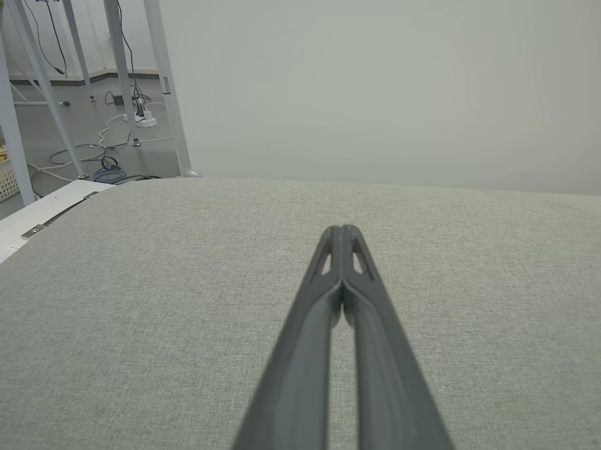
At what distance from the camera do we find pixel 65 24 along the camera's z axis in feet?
7.113

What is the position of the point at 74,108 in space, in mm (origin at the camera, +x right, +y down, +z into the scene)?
(-1571, -816, 2195)

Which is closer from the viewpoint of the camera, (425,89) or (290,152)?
(425,89)

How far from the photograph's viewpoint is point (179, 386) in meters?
0.222

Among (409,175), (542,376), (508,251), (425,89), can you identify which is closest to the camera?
(542,376)

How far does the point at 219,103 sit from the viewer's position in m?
0.662

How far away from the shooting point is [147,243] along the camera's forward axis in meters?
0.351

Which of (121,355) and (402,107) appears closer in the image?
(121,355)

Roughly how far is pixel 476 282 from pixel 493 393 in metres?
0.107

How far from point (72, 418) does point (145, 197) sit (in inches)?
11.69

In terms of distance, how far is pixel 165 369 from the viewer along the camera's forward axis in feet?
0.759

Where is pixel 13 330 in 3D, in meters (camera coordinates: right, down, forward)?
(-0.238, 0.088, 0.268)

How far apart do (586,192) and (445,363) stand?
0.756 metres

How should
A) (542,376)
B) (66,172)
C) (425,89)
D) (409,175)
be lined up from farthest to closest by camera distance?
(66,172), (409,175), (425,89), (542,376)

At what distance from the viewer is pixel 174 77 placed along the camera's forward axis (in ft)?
2.109

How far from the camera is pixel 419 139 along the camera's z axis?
0.646 metres

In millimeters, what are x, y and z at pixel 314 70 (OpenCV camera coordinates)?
(29, -307, 593)

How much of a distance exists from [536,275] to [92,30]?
354.1 centimetres

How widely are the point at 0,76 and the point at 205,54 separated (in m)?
0.659

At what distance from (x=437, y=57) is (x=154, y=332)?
24.67 inches

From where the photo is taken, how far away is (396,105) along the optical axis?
0.611 meters

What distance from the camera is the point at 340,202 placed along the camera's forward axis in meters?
0.411

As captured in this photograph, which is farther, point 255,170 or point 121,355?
point 255,170
